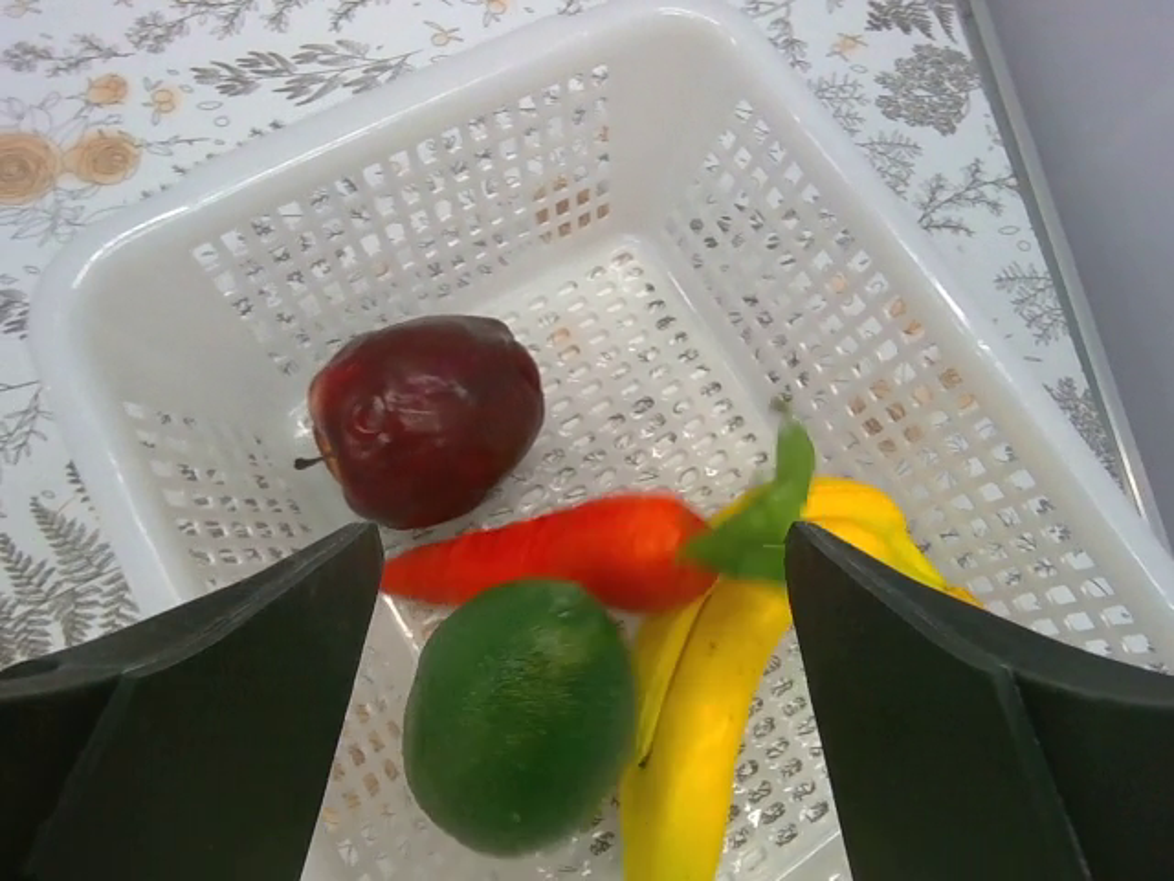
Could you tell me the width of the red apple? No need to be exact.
8 centimeters
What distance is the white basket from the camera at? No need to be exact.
32 centimeters
